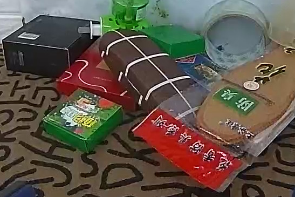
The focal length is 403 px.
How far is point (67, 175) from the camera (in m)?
0.366
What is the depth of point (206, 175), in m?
0.337
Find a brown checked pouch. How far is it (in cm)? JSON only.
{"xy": [145, 68], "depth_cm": 41.8}
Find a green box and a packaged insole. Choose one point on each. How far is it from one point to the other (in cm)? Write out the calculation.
Green box: at (83, 120), depth: about 39.9 cm
Packaged insole: at (263, 95), depth: about 38.4 cm
Difference across the image: about 18.0 cm
Depth difference = 39.9 - 38.4 = 1.5 cm
Total distance = sqrt(difference across the image^2 + depth difference^2) = sqrt(18.0^2 + 1.5^2) = 18.1 cm
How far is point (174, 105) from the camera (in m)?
0.391
